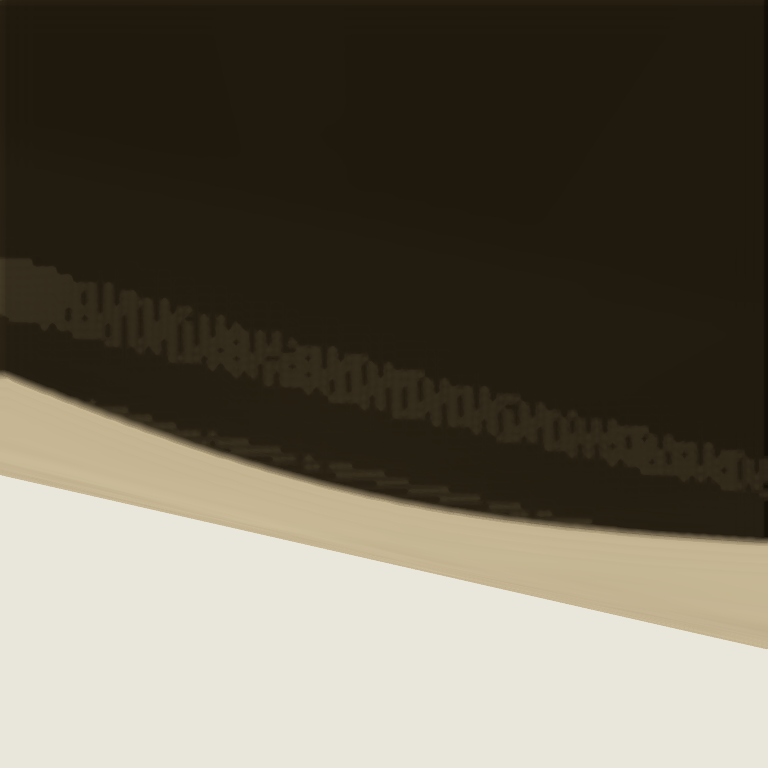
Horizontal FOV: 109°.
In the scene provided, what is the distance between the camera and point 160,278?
0.076m

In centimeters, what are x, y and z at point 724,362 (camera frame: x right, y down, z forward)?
(8.0, -0.5, 6.4)

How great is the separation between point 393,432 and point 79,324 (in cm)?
13.4

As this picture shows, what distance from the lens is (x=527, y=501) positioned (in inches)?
7.39

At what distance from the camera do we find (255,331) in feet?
0.287

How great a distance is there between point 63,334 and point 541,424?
0.646 feet

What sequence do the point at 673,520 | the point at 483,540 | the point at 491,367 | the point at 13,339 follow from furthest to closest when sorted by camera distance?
the point at 673,520, the point at 13,339, the point at 491,367, the point at 483,540

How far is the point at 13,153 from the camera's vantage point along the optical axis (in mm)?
54

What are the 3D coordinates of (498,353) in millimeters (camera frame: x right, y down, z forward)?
(32, -8, 75)

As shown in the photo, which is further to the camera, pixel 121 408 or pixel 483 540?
pixel 121 408

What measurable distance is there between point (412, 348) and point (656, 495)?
156 mm

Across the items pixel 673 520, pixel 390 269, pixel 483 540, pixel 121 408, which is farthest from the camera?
pixel 121 408

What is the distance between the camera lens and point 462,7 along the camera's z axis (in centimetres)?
3.1

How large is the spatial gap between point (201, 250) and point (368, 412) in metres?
0.080

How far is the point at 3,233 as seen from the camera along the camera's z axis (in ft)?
0.239

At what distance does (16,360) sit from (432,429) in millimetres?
227

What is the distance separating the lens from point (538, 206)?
4.5 centimetres

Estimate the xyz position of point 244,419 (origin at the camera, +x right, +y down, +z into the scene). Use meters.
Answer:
(-0.081, 0.021, 0.158)

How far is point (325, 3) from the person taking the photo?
0.032m

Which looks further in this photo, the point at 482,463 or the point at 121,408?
the point at 121,408

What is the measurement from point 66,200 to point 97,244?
11 mm

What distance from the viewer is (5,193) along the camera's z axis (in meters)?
0.062

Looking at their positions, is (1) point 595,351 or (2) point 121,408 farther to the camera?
(2) point 121,408
